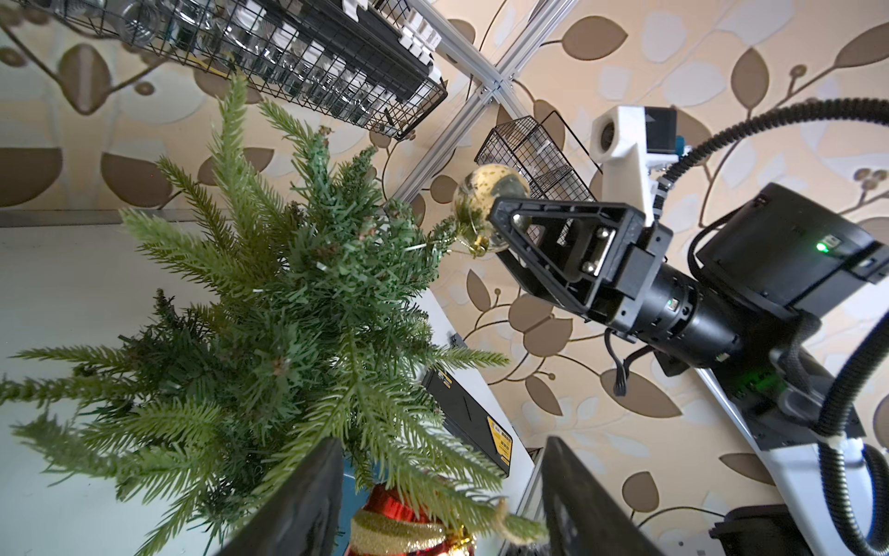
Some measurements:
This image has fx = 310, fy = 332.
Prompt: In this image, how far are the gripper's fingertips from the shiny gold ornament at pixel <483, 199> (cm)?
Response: 15.4

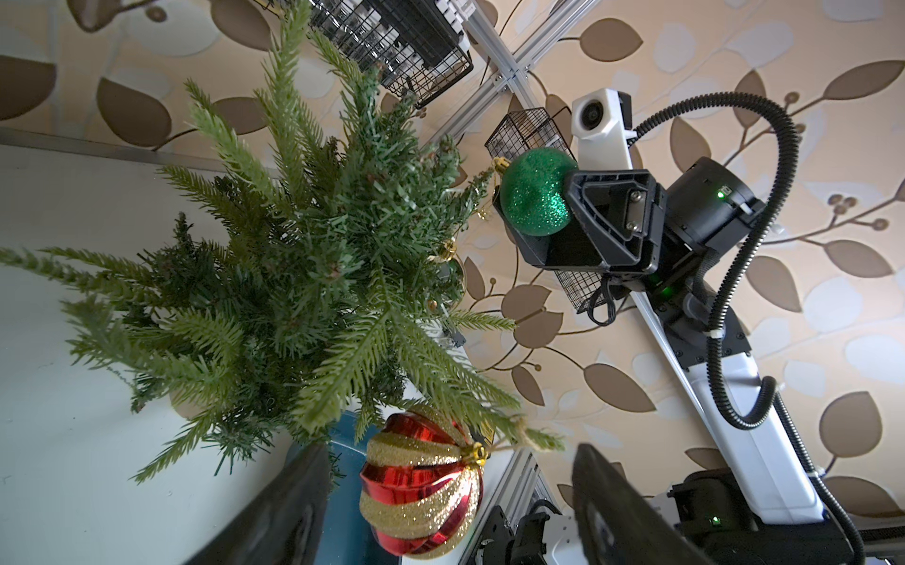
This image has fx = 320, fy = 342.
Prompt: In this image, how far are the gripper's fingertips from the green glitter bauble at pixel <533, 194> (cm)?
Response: 18.0

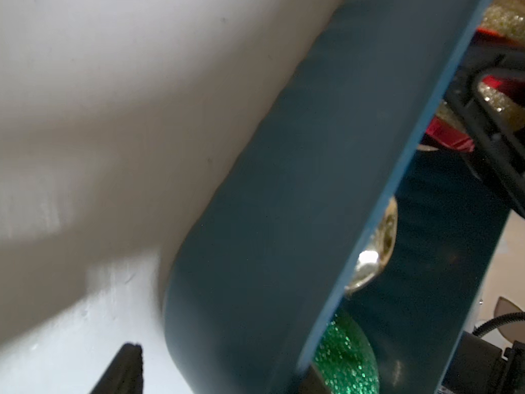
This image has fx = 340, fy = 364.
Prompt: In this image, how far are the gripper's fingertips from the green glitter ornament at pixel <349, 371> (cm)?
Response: 7.3

